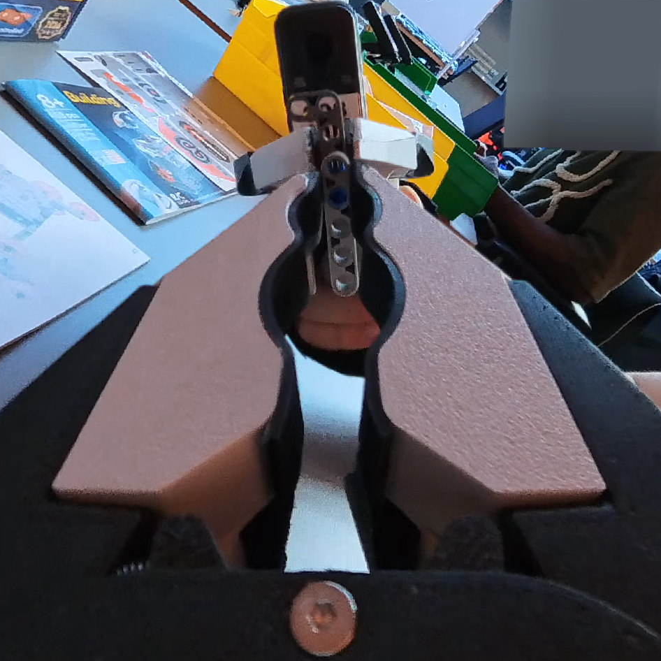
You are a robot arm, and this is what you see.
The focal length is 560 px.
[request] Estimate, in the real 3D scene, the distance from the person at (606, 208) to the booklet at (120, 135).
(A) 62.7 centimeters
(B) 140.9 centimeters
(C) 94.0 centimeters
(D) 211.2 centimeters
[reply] C
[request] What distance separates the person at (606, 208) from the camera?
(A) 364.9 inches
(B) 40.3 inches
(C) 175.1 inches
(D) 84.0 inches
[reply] B
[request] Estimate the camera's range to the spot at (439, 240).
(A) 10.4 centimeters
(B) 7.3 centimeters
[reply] A
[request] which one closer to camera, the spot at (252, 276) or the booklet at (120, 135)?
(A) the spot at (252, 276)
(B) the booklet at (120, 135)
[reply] A
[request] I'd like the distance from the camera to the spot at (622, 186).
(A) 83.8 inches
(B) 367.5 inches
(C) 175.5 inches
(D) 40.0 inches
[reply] D
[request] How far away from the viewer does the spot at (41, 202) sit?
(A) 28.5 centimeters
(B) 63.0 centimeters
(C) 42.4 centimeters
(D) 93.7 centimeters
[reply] A
